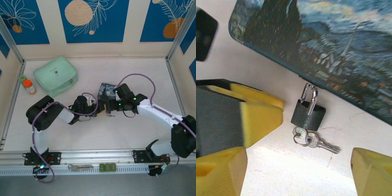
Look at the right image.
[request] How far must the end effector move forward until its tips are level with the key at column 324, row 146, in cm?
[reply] 7.1cm
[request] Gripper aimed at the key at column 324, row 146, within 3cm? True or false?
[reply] False
